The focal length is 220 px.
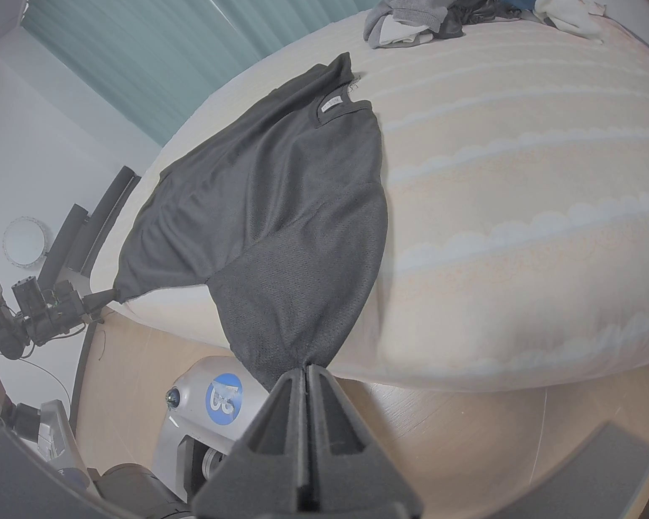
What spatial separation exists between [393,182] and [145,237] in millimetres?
437

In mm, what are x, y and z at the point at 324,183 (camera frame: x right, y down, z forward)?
(1, -69, 190)

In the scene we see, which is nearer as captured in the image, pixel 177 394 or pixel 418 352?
pixel 418 352

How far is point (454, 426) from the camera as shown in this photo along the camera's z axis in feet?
1.165

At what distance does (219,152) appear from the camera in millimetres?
366

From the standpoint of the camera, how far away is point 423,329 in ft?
0.392

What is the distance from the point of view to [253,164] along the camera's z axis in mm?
247

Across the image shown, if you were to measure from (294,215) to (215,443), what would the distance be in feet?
1.359

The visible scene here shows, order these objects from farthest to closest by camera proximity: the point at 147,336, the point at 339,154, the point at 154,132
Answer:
the point at 154,132 > the point at 147,336 > the point at 339,154

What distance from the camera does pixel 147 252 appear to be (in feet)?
1.001

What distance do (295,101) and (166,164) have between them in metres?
0.635

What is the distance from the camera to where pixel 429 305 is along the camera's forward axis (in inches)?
4.75

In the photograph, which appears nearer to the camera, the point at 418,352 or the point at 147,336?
the point at 418,352

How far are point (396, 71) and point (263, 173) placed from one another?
0.250 metres

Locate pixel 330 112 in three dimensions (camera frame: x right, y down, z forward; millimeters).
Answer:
(12, -190, 251)

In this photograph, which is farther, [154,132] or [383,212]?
[154,132]

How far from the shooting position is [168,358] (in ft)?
2.683

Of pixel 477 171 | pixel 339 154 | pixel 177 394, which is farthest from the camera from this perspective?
pixel 177 394

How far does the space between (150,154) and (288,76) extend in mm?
2489

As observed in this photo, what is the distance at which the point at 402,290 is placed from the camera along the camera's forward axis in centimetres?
13.1

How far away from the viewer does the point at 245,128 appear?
1.169 ft

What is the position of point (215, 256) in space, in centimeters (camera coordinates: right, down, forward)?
(-11.9, -0.3, 21.9)

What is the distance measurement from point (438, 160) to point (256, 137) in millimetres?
289
